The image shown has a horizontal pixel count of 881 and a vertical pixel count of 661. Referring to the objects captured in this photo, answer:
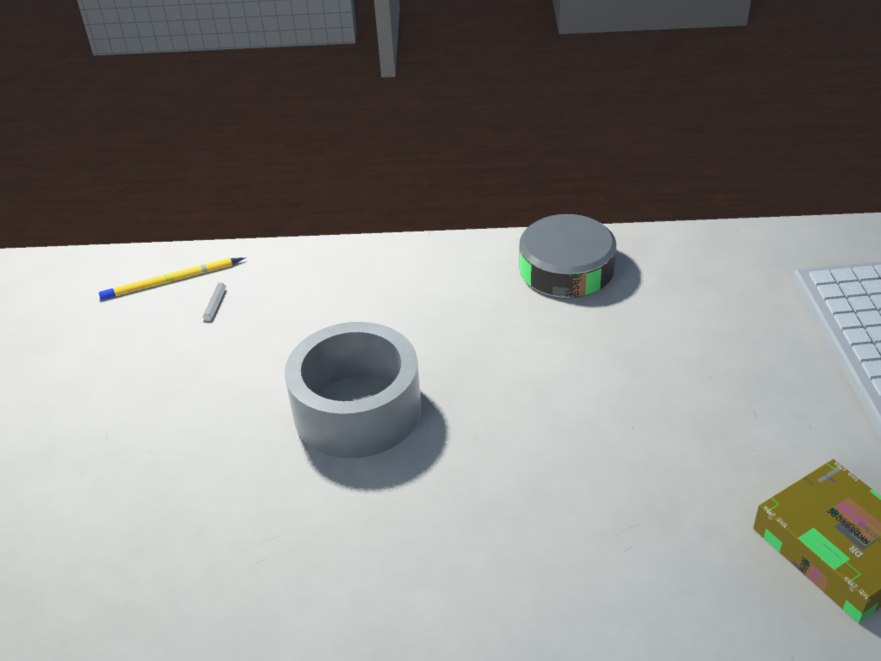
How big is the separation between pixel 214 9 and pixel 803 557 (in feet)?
8.561

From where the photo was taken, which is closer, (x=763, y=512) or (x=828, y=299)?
(x=763, y=512)

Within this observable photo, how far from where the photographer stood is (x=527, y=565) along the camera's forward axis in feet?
2.270

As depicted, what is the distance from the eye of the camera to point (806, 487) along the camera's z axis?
697 mm

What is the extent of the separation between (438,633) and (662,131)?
206.6cm

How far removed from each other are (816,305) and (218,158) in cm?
192.8

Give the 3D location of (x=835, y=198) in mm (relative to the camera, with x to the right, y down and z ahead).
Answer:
(875, -292, 2282)

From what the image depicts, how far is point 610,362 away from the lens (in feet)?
2.741

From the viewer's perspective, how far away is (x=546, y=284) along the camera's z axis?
2.922 ft

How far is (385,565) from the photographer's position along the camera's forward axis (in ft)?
2.289

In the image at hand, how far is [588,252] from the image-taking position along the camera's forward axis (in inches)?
34.99

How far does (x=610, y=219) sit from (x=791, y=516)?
5.354 feet

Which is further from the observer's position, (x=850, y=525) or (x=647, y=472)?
(x=647, y=472)

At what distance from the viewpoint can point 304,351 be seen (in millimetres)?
792

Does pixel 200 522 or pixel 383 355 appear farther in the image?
pixel 383 355

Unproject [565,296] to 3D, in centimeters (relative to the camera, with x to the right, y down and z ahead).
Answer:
(10.8, -2.9, 89.3)

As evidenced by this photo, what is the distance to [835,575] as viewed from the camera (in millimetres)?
647
